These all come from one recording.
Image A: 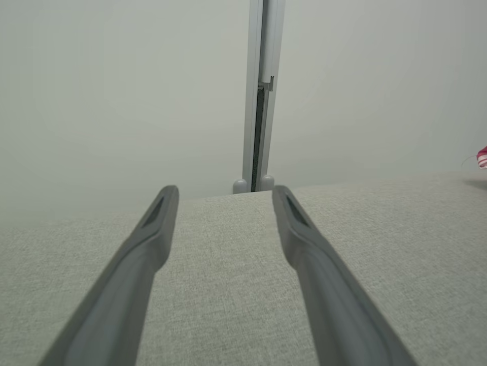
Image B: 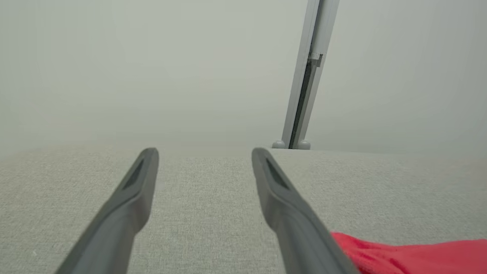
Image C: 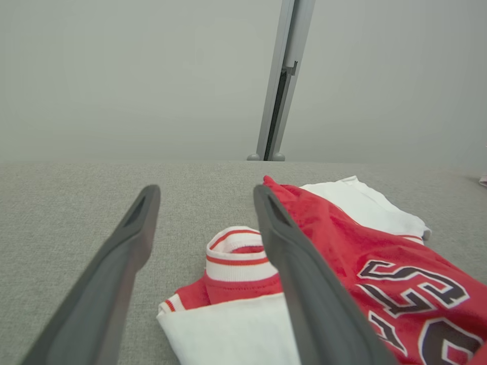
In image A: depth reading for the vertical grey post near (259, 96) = 61.8 cm
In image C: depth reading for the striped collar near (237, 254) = 18.5 cm
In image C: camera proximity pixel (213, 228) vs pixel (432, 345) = pixel (432, 345)
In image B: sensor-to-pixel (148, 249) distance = 22.7 cm
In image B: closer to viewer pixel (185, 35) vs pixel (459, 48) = pixel (185, 35)
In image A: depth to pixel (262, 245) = 25.0 cm
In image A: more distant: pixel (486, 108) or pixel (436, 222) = pixel (486, 108)
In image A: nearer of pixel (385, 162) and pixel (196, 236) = pixel (196, 236)
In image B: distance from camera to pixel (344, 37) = 69.6 cm
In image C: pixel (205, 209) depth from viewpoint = 28.8 cm
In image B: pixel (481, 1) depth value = 69.9 cm
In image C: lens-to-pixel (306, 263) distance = 7.1 cm
